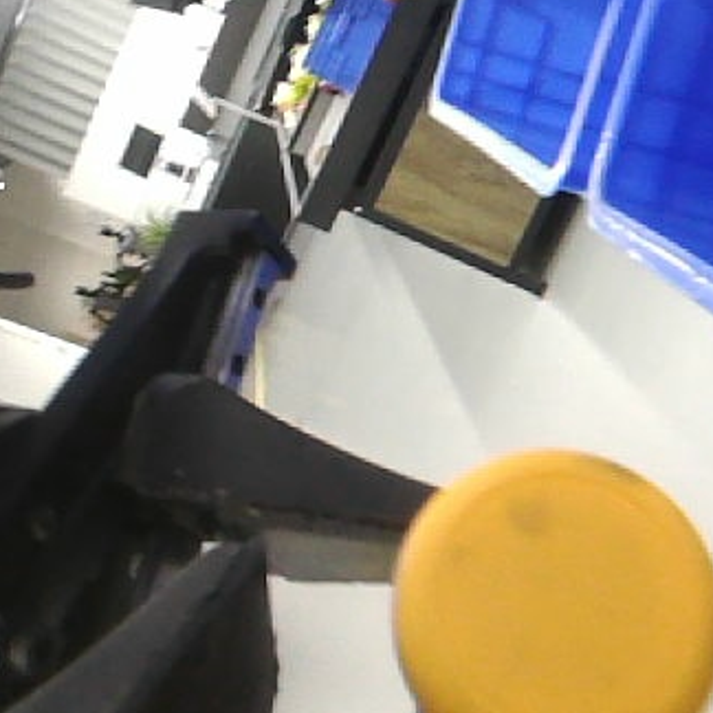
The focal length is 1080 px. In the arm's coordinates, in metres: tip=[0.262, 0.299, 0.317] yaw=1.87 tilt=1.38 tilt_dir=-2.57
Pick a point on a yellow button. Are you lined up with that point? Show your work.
Yellow button: pixel (560, 606)
Where the gripper would land if it went straight down: (591, 631)
Error right in the picture ≈ -0.002 m
Error up in the picture ≈ 0.003 m
Picture right, in the arm's axes = (cos(yaw), sin(yaw)) = (cos(1.87), sin(1.87)) = (-0.295, 0.956)
Picture up, in the arm's axes = (-sin(yaw), cos(yaw)) = (-0.956, -0.295)
Move = error right · picture right + error up · picture up = -0.002 · (-0.295, 0.956) + 0.003 · (-0.956, -0.295) = (-0.002, -0.003) m
New position = tip + move = (0.262, 0.299) + (-0.002, -0.003) = (0.260, 0.296) m
Length of the move = √((-0.002)² + (-0.003)²) = 0.004 m
Lined up (within 0.02 m)? 0.004 < 0.02, so yes
